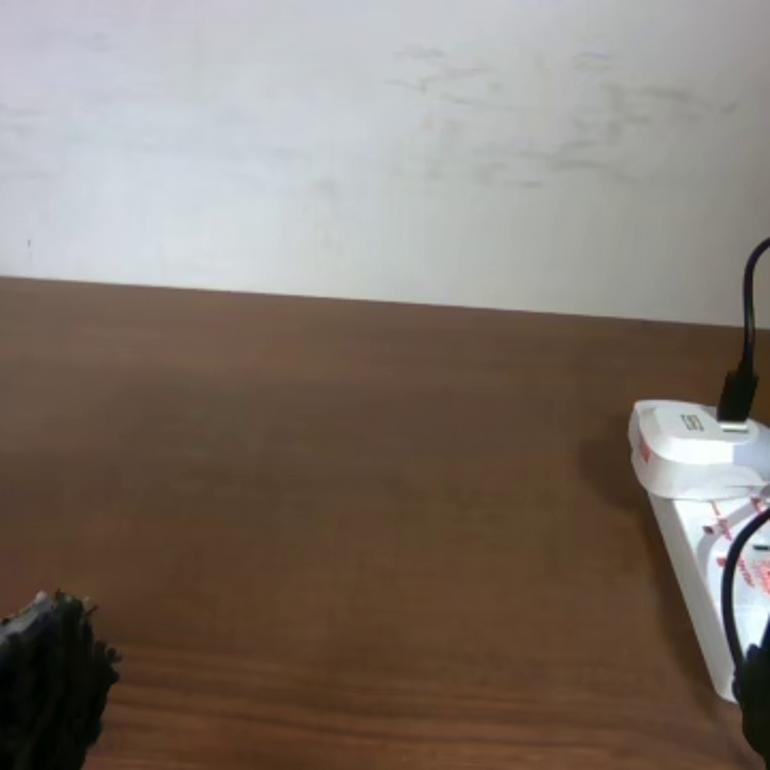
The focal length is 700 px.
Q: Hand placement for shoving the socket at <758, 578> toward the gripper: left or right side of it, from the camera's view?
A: right
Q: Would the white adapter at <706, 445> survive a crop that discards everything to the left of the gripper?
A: yes
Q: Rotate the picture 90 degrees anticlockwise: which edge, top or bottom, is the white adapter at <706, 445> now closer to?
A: top
